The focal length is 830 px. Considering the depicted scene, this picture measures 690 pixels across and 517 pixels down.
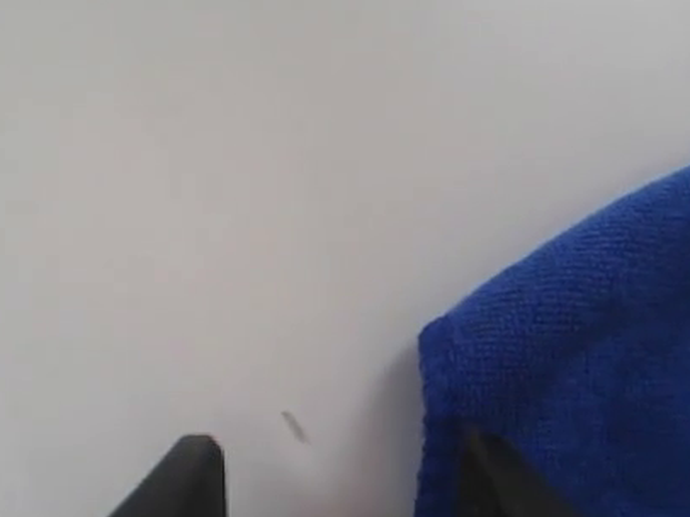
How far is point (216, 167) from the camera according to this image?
0.142 metres

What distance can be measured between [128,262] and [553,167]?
7.9 cm

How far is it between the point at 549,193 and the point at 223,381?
69 millimetres

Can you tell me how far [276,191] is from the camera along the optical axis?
144mm

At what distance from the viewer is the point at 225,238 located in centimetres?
14.0

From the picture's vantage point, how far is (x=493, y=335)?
136mm

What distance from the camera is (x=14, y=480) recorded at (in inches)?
4.86

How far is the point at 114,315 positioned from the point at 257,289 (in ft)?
0.076

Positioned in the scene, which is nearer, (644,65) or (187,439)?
(187,439)

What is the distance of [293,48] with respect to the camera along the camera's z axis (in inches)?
5.93

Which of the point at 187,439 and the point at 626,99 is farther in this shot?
the point at 626,99

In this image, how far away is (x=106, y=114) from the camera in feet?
0.459

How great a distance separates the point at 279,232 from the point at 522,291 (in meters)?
0.042

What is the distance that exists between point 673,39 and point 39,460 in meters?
0.141

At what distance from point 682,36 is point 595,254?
0.057 metres

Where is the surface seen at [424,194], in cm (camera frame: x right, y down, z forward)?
(1.4, -1.1, 15.0)

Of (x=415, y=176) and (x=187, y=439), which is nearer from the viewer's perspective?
(x=187, y=439)

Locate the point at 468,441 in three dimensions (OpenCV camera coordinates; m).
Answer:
(0.017, 0.025, 0.113)

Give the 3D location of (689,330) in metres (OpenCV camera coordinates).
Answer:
(0.061, 0.013, 0.149)

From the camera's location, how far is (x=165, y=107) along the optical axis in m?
0.143

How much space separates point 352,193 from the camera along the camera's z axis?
14.7 cm
